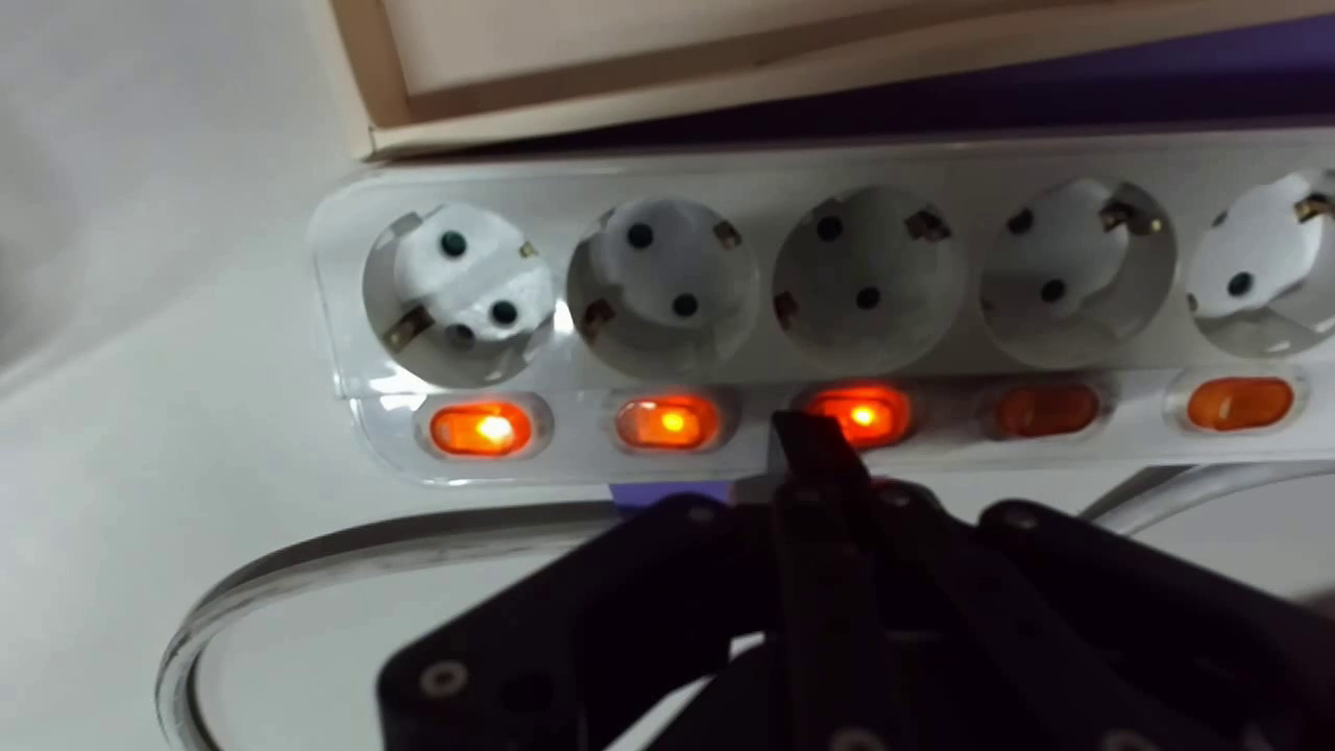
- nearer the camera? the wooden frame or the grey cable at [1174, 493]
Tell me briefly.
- The wooden frame is closer to the camera.
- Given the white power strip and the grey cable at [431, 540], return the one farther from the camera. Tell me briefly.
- The grey cable is the more distant one.
